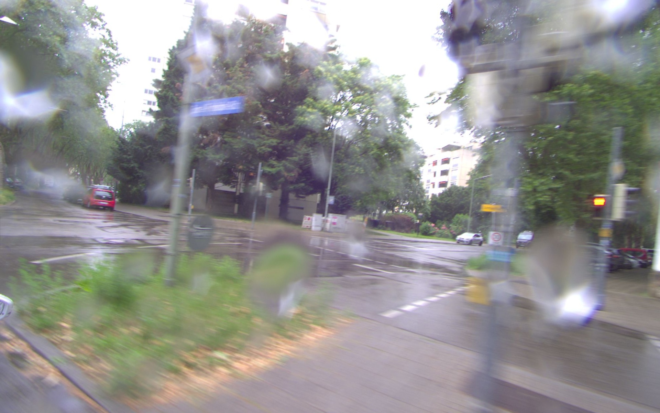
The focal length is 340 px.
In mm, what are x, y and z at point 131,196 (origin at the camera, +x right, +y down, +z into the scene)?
(-22436, -2060, 38132)

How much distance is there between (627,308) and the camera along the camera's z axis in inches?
360

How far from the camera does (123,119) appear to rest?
3673 cm

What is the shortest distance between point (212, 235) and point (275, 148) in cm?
2416

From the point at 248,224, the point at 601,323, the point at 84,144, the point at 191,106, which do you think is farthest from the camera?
the point at 84,144

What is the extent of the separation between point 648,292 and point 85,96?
36.5 meters

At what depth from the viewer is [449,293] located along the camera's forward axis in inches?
335

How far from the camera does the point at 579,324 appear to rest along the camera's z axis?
23.0ft

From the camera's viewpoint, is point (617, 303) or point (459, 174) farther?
point (459, 174)

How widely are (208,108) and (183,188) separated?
39.4 m

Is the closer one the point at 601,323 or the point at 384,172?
the point at 601,323

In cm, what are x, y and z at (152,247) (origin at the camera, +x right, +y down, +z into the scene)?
(-488, 84, 924)

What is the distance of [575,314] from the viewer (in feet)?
26.5

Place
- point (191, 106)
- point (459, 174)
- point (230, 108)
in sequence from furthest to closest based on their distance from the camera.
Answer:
point (459, 174)
point (191, 106)
point (230, 108)

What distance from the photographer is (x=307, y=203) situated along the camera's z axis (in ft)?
144

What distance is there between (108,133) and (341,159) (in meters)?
70.5

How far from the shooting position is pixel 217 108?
446cm

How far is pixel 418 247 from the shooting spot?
77.4ft

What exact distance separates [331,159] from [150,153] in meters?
17.6

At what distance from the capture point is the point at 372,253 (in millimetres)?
16172

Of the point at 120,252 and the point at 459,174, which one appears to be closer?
the point at 120,252

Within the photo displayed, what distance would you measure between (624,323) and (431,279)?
4542 millimetres

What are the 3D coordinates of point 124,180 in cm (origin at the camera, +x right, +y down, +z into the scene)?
(-2009, -331, 3297)
